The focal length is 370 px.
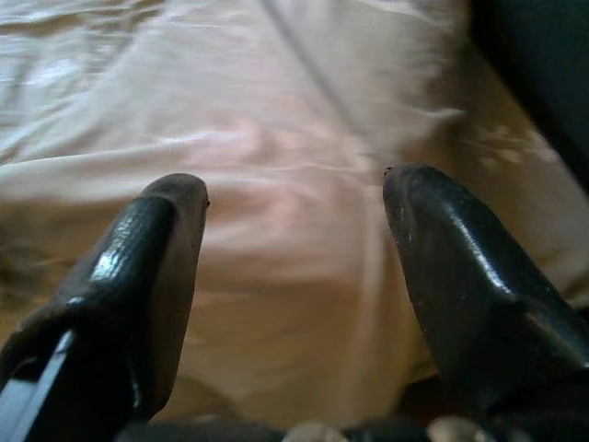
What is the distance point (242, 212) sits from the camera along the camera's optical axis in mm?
246

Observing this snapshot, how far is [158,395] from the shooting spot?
6.6cm

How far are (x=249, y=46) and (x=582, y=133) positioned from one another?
35.4 centimetres

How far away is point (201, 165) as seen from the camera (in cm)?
25.9

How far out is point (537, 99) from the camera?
432mm

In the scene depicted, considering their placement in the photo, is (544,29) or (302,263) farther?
(544,29)

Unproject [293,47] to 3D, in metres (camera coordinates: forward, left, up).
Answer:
(0.333, 0.003, 0.151)

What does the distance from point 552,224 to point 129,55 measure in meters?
0.455

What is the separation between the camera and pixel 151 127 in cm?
28.8

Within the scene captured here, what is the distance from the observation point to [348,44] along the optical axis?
1.067ft

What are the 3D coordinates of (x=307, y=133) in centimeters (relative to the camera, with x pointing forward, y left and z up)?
(26.3, -0.8, 5.8)

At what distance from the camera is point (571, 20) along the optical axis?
14.50 inches

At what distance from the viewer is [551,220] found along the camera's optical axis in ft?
1.197

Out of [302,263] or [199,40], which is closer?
[302,263]

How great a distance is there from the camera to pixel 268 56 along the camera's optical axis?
1.086 feet

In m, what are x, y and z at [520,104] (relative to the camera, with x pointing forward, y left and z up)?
(0.452, -0.277, 0.136)

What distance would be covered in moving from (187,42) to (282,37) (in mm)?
98

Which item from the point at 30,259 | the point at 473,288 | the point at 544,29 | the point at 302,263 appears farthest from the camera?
the point at 544,29

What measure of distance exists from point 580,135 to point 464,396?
1.429 ft

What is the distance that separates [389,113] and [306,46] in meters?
0.113

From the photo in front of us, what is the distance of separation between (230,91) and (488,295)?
28.7cm

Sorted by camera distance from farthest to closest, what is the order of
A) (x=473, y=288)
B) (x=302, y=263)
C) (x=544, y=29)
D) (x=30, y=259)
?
(x=544, y=29)
(x=30, y=259)
(x=302, y=263)
(x=473, y=288)

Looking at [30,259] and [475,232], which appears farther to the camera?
[30,259]
